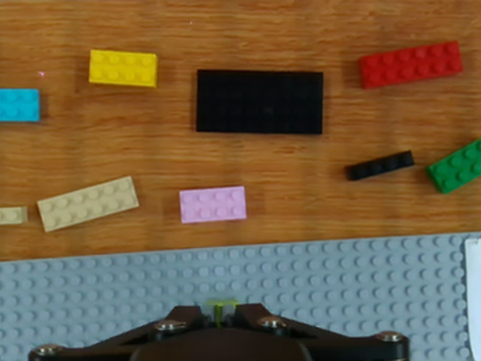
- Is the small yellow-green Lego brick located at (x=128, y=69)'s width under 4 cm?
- yes
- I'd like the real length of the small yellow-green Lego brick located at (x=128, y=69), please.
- It's 3.2 cm long.
